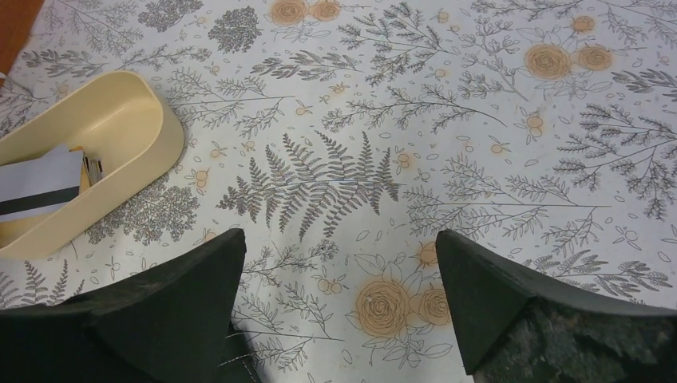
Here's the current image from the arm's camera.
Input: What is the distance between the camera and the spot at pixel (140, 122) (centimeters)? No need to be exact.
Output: 33 cm
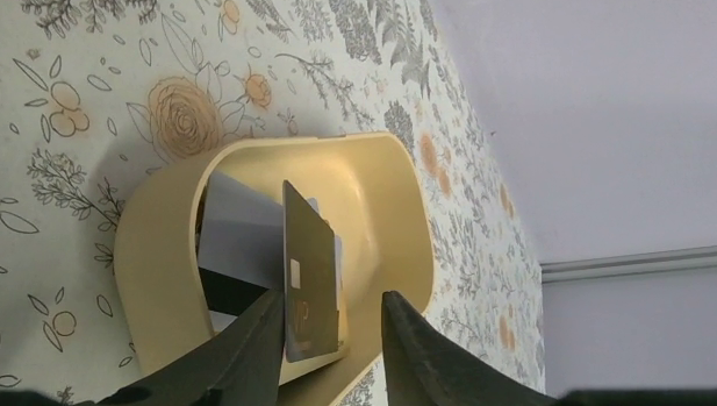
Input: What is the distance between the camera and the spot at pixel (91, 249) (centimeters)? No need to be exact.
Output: 15 cm
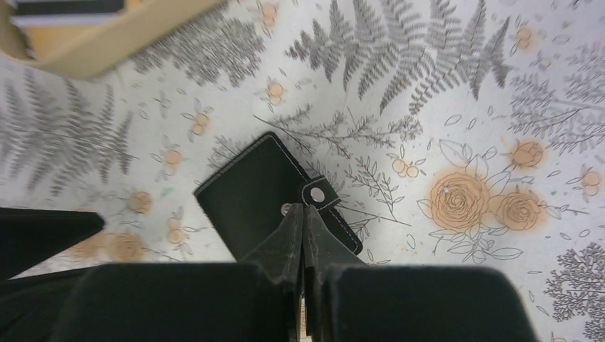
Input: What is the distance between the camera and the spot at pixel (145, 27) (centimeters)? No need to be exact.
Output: 21 cm
